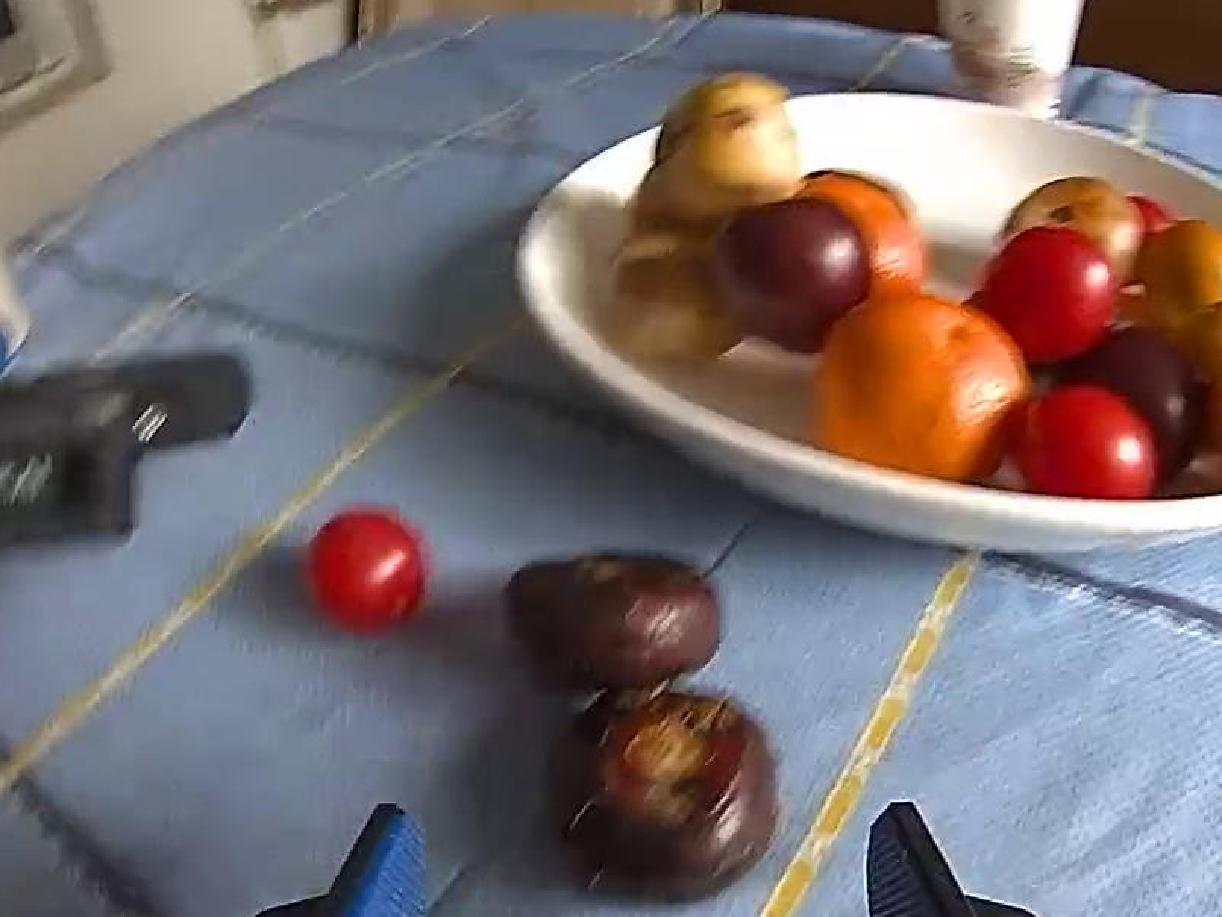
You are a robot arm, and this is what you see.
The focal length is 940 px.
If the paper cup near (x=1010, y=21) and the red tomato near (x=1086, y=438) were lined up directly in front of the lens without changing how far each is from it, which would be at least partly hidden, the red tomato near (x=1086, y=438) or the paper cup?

The paper cup

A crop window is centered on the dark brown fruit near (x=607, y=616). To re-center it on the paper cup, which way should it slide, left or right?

Right

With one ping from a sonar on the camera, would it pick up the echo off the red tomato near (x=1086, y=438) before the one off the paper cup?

Yes

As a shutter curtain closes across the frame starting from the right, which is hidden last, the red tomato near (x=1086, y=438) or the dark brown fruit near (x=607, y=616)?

The dark brown fruit

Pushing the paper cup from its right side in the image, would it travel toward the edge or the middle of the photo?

The middle

